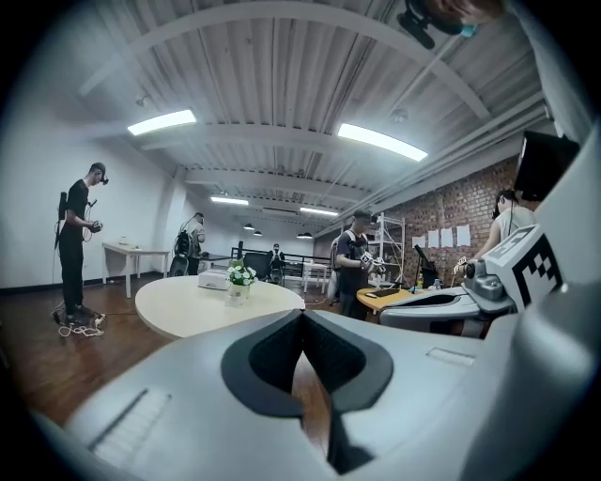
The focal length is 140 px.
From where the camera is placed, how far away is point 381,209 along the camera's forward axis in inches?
134.89

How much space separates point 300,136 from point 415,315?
2.470 m

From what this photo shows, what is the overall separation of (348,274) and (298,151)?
2.428 m

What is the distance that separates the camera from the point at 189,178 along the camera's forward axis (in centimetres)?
316.1

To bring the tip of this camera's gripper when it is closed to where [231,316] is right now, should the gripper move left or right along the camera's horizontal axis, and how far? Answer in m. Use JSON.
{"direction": "left", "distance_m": 0.309}

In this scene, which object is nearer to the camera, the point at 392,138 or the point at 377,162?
the point at 392,138

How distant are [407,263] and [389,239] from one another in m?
0.643

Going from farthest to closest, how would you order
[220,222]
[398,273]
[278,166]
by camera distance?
[220,222]
[278,166]
[398,273]

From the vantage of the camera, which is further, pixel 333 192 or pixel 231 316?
pixel 333 192

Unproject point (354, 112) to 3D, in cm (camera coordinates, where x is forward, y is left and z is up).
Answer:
(145.4, -72.9, 171.9)

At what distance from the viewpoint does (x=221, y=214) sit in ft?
16.724

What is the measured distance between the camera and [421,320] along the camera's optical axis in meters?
0.092

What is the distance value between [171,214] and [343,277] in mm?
4183

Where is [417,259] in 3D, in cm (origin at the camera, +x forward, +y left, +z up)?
(215.4, -215.5, -38.3)

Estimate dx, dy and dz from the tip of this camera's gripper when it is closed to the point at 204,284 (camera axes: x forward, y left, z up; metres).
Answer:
(0.674, 0.629, -0.238)

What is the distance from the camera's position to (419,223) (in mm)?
2207

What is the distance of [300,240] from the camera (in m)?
5.541

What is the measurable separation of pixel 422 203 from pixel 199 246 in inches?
162.23

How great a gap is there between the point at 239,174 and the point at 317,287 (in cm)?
402.5

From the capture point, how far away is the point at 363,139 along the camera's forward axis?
4.285 feet

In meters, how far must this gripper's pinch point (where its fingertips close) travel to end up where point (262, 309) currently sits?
0.670

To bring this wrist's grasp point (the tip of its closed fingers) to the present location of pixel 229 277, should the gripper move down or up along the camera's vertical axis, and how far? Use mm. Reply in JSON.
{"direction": "down", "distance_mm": 172}

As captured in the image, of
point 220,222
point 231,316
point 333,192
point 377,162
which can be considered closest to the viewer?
point 231,316

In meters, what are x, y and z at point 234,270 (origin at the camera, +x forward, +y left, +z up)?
(0.754, 0.380, -0.178)

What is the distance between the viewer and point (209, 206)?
15.716 ft

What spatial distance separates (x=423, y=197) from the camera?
82.96 inches

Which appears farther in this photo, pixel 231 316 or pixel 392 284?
pixel 392 284
